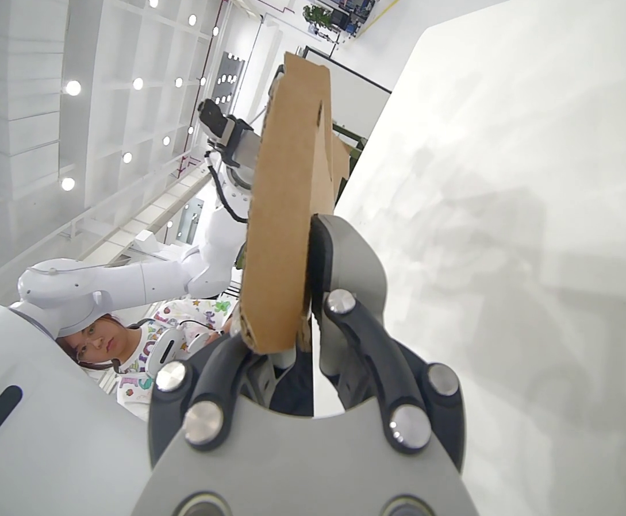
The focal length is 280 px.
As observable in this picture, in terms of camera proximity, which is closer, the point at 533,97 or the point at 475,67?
the point at 533,97

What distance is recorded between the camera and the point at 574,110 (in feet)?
0.542

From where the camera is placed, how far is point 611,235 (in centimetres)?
13.3

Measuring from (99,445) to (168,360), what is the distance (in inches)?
20.06

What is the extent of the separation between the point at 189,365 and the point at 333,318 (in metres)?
0.041

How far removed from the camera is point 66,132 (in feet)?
12.775

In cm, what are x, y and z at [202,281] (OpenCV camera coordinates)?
(-24.7, 4.9, 62.5)

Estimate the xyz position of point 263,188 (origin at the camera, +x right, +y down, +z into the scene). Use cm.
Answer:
(-1.5, -2.2, 8.3)

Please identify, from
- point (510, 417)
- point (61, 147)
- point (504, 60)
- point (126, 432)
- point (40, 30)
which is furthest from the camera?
point (61, 147)

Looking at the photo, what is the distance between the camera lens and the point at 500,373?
17.9cm

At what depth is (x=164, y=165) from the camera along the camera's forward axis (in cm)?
573.9

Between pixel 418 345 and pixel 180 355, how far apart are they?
86.6cm

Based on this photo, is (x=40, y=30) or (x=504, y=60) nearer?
(x=504, y=60)

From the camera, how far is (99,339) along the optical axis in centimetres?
81.5

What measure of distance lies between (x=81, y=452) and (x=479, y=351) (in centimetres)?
50.5

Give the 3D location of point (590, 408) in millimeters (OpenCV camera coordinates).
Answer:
(138, 77, 126)

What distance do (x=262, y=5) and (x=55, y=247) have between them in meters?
5.600

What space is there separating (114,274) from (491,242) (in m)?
0.636

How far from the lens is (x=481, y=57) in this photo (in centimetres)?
27.8

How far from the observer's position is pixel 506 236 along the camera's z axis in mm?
201

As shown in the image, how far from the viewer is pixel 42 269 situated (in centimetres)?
48.2

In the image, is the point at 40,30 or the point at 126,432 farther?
the point at 40,30

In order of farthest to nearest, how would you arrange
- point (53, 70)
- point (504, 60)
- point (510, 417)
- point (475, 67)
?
point (53, 70), point (475, 67), point (504, 60), point (510, 417)
